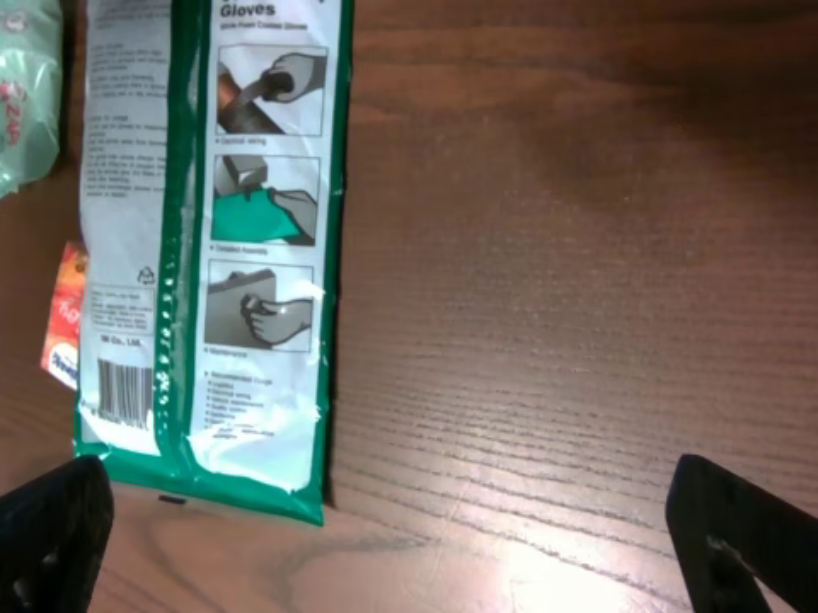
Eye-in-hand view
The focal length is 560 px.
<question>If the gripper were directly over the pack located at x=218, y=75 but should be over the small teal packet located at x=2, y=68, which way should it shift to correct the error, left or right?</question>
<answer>left</answer>
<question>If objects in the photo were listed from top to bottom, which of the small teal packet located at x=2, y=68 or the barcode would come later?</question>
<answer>the barcode</answer>
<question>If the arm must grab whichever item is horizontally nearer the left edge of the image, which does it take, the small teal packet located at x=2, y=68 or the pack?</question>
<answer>the small teal packet</answer>
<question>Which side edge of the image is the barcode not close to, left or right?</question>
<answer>right</answer>
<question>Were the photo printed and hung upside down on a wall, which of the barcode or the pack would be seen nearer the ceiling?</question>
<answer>the barcode</answer>
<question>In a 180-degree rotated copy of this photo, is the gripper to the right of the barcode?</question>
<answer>no</answer>
